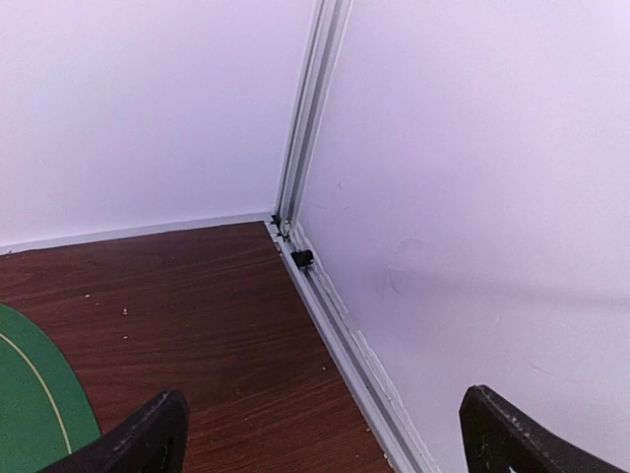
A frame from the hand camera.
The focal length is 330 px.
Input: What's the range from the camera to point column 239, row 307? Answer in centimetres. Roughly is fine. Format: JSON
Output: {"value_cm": 39}
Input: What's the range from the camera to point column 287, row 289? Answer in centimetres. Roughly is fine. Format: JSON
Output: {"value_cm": 42}
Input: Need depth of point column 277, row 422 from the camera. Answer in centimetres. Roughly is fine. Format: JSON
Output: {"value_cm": 29}
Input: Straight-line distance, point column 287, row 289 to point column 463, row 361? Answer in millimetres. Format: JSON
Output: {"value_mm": 235}
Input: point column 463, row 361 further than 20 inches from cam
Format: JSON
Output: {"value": false}
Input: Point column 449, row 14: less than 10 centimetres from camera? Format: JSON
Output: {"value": false}
